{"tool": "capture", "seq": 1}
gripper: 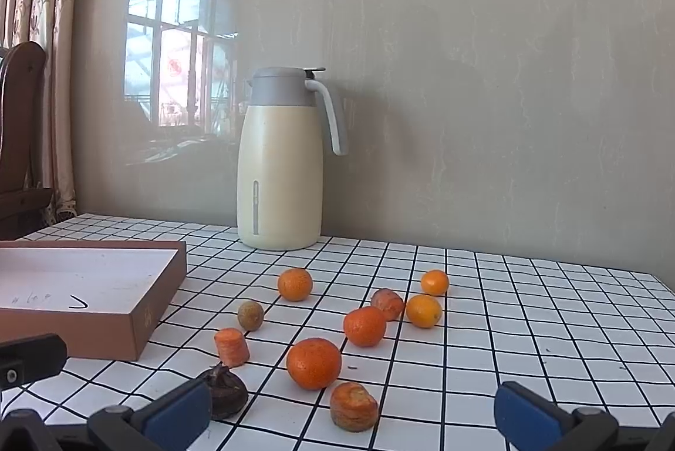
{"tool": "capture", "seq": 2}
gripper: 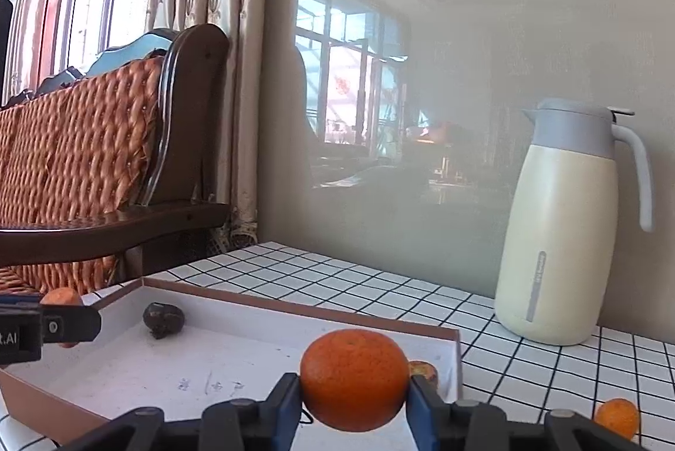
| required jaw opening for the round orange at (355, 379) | 3.4 centimeters |
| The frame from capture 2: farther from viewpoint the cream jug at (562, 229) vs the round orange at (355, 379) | the cream jug |
